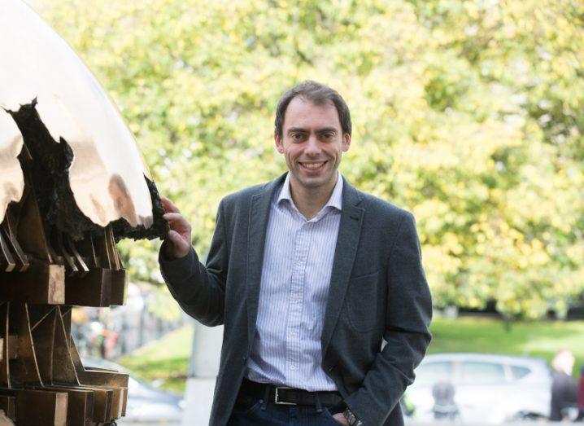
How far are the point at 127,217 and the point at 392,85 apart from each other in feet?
39.6

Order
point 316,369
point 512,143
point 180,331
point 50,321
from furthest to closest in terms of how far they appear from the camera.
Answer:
point 180,331 > point 512,143 > point 316,369 > point 50,321

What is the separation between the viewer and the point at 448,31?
16.0 m

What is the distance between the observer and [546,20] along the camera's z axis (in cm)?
1553

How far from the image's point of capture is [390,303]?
3.75 meters

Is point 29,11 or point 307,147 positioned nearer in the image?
point 29,11

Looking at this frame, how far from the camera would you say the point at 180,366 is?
29.1 metres

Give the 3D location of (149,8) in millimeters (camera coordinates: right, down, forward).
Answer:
(-1594, -2280, 15588)

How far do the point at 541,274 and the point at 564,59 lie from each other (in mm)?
2899

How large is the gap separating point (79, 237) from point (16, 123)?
255 mm

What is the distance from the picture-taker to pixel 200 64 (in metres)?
15.6

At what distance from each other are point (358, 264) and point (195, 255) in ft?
1.46

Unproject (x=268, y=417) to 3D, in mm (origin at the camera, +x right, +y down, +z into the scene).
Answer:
(-62, 528, 3607)

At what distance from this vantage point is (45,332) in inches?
98.7

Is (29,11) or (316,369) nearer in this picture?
(29,11)

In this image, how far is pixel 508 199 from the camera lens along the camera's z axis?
15.7m

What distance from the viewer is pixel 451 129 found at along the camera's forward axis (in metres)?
14.8

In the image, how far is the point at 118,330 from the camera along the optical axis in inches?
1164

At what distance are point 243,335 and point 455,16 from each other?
41.8 ft

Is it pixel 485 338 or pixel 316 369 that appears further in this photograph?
pixel 485 338

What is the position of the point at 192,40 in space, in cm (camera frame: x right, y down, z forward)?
(-111, -193, 1561)

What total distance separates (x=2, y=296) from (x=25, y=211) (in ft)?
0.49

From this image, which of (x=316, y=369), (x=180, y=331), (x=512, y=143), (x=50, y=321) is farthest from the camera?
(x=180, y=331)
